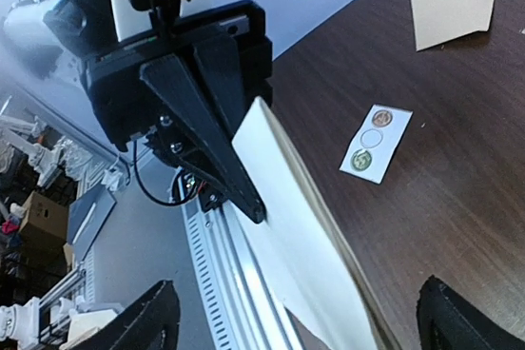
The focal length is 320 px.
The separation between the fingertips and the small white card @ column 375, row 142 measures 0.37 m.
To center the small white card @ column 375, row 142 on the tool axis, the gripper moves 0.11 m to the right and 0.11 m down.
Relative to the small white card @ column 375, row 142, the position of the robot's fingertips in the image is lower.
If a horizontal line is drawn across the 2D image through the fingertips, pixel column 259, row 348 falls below it.
